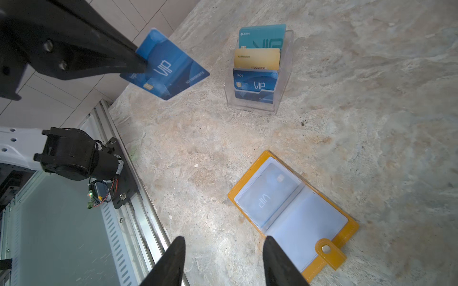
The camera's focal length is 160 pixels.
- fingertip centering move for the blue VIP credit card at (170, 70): 4.5cm left / 8.5cm up
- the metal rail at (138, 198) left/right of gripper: Left
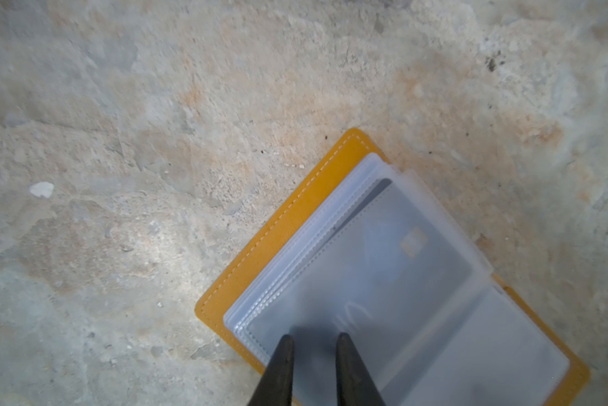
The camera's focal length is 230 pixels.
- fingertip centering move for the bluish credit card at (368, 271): 2.6cm right / 2.2cm up
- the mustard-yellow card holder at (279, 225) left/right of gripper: Left
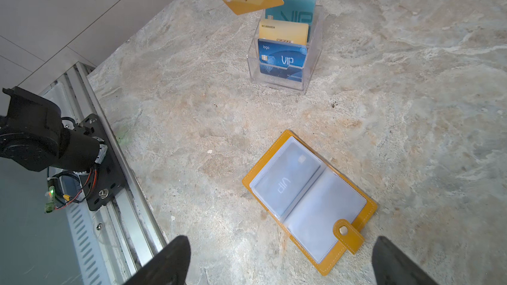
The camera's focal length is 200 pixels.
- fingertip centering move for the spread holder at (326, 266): 6.2cm right / 15.7cm down
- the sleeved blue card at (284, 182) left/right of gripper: Right
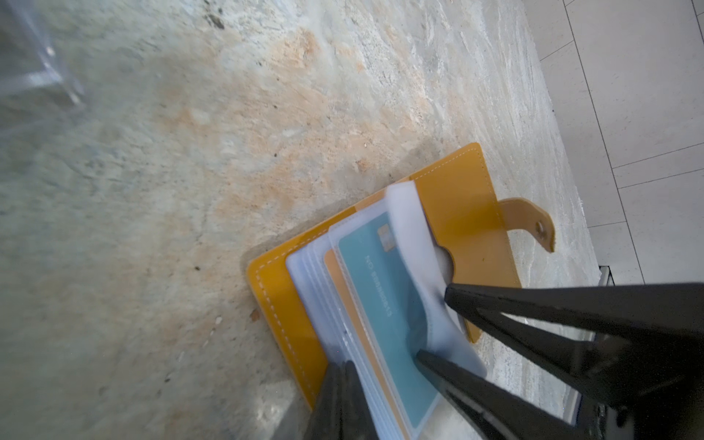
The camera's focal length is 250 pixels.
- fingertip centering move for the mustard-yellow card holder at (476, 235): 8.6cm right / 1.8cm up
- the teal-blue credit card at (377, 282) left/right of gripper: Right
